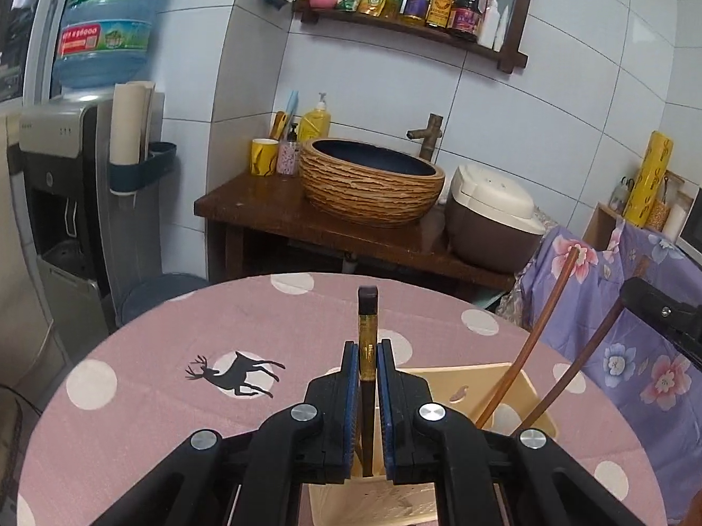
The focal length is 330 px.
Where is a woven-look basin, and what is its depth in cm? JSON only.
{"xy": [356, 181], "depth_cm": 68.3}
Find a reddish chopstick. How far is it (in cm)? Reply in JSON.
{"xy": [553, 297], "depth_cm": 20.8}
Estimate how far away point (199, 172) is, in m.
0.729
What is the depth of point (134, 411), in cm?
24.5
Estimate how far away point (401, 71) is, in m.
0.926
